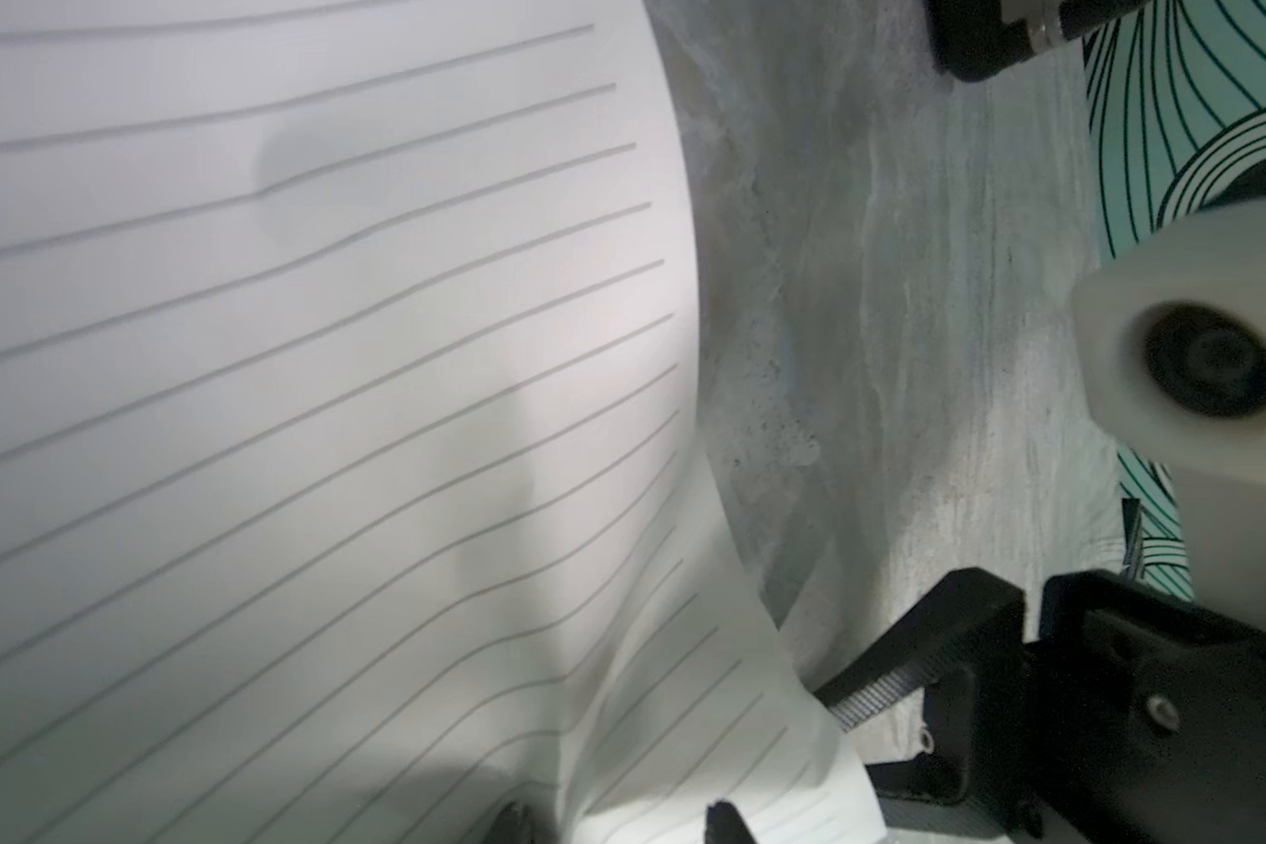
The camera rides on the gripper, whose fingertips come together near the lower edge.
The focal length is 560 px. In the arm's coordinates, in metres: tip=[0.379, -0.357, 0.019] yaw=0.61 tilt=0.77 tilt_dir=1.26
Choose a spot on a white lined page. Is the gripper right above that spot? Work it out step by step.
White lined page: at (254, 382)
Going straight down, the gripper lands at: (579, 792)
Error right in the image ≈ -0.050 m
Error up in the image ≈ 0.065 m
Image right, in the arm's axes = (cos(yaw), sin(yaw)) = (cos(0.61), sin(0.61)) = (0.820, 0.573)
Image up, in the arm's axes = (-sin(yaw), cos(yaw)) = (-0.573, 0.820)
Move = error right · image right + error up · image up = -0.050 · (0.820, 0.573) + 0.065 · (-0.573, 0.820) = (-0.078, 0.025) m
New position = tip + move = (0.379, -0.357) + (-0.078, 0.025) = (0.301, -0.332) m
Distance to move = √((-0.078)² + 0.025²) = 0.082 m
Lined up (within 0.02 m)? 0.082 ≥ 0.02, so no
